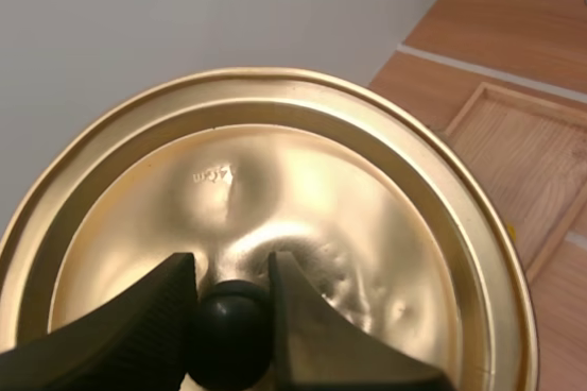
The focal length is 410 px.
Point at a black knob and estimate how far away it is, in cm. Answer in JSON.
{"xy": [228, 337], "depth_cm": 11.1}
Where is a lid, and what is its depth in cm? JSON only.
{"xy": [235, 166], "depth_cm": 14.2}
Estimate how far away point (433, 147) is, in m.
0.129
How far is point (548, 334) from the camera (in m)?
0.368
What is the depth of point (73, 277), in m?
0.141
